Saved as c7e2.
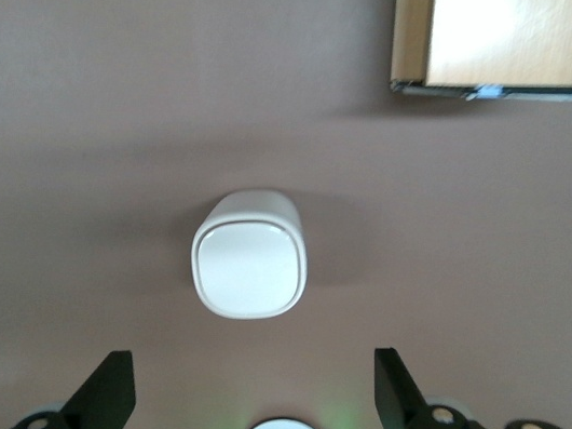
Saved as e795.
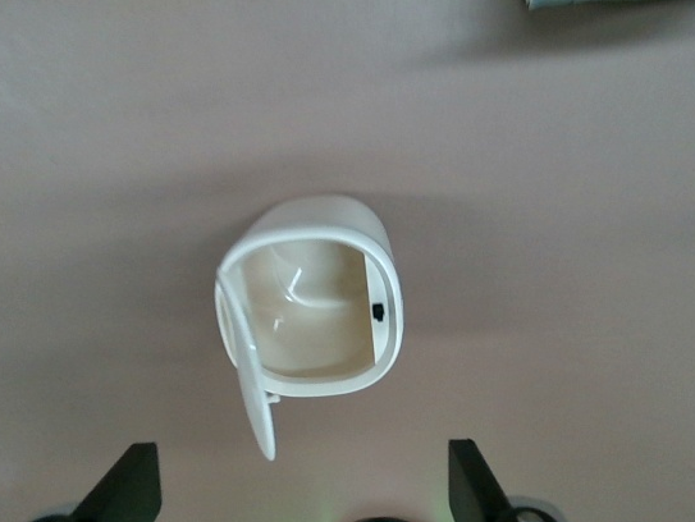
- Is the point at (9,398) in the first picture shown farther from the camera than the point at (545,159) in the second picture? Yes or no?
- Yes
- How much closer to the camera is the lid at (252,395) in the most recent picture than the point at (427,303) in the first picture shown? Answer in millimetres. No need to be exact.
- 322 mm
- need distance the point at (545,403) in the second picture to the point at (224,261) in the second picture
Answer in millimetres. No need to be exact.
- Approximately 384 mm
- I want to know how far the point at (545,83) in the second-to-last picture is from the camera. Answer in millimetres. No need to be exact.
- Approximately 400 mm
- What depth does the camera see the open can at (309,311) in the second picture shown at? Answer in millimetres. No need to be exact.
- Approximately 488 mm
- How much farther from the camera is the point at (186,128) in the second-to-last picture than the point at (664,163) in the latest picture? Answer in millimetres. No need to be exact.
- 132 mm
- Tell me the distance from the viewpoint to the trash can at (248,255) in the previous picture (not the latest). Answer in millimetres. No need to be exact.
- Approximately 476 mm
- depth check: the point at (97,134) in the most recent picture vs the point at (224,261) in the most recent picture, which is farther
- The point at (97,134) in the most recent picture
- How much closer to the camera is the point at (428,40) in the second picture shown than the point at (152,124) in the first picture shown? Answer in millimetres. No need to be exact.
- 159 mm
